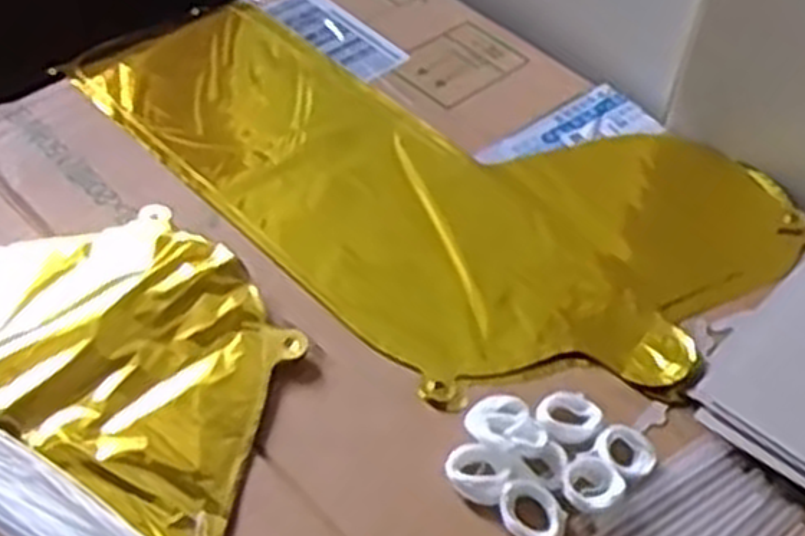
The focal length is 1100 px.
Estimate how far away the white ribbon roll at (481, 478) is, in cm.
46.6
